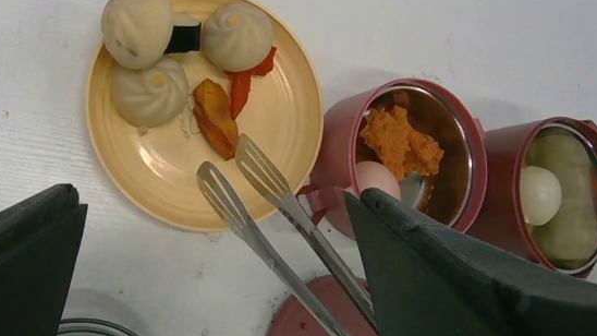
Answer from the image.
Would the NumPy slice img[:, :img.shape[1] // 2] include the part of the yellow plate at (150,160)?
=> Yes
If the gripper's lateral error is its position minus the whitish egg at (539,186)'s, with rightward positive in the camera view, is that error negative or positive?
=> Negative
If this photo were flipped vertically, which side would the yellow plate at (150,160) be on, left or right?
=> Left
